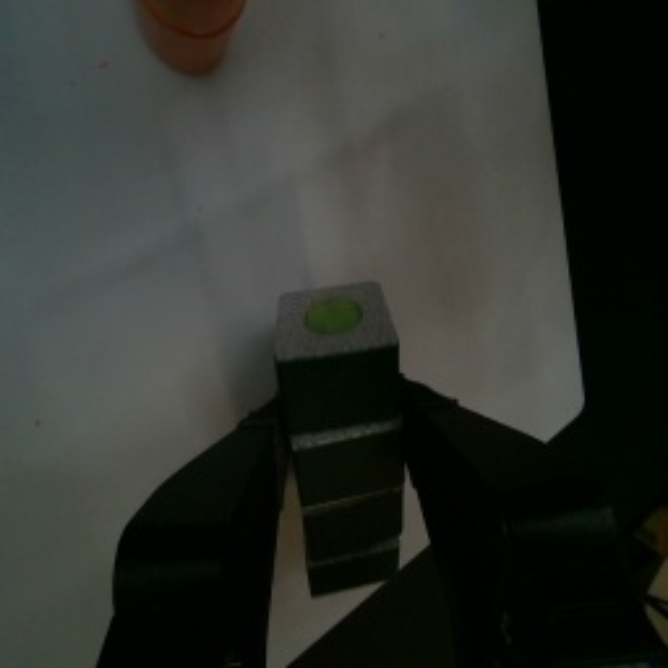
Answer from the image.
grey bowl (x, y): no grey bowl in view
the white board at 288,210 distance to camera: 7.4 inches
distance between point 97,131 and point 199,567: 5.9 inches
